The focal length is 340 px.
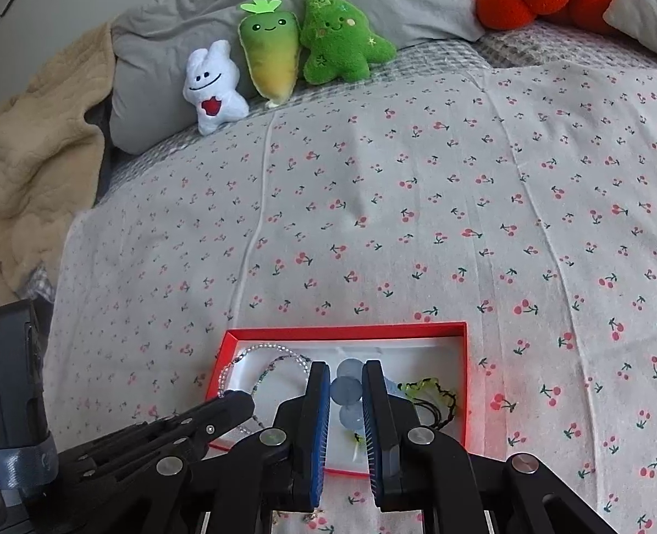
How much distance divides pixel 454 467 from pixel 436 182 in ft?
1.023

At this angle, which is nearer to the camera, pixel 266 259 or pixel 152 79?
pixel 266 259

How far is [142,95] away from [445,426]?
84.4 centimetres

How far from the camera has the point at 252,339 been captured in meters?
0.256

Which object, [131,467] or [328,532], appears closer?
[131,467]

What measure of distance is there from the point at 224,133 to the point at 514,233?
44.8 cm

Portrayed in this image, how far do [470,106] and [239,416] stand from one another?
397 millimetres

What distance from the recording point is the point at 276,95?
56.4 cm

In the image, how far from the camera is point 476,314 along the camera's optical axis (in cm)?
24.0

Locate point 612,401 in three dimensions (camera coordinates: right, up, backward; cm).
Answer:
(19.1, -8.8, -15.5)

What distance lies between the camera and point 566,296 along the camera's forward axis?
213 mm

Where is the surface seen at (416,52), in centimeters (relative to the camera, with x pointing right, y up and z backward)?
(16.6, 42.5, -55.6)

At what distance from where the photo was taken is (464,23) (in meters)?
0.539

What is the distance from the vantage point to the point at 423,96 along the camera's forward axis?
37.8 centimetres

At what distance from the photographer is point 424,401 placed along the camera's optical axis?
0.592ft

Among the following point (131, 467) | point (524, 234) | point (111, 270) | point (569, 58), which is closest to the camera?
point (131, 467)

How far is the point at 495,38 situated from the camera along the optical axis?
1.709 feet

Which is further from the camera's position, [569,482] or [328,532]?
[328,532]

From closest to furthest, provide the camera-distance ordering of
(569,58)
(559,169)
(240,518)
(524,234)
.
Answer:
(240,518) < (524,234) < (559,169) < (569,58)

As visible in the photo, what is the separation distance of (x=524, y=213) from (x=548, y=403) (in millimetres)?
176

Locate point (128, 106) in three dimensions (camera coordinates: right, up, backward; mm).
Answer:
(-489, 393, -654)

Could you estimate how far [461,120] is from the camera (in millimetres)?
346

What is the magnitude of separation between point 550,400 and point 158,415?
0.341 meters
